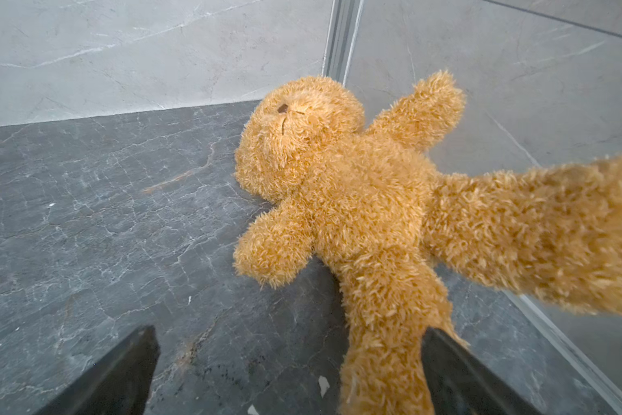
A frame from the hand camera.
<question>How much approach distance remains between the fingertips and the tan plush teddy bear? Answer in a sentence.</question>
<answer>Looking down the gripper's axis, the fingertips are behind the tan plush teddy bear by 40 millimeters.</answer>
<question>Operator question: how far should I jog the arm left/right and up/down to center on the tan plush teddy bear? Answer in a sentence.</question>
<answer>The end effector points straight at the tan plush teddy bear after shifting 131 millimeters right and 12 millimeters up.</answer>
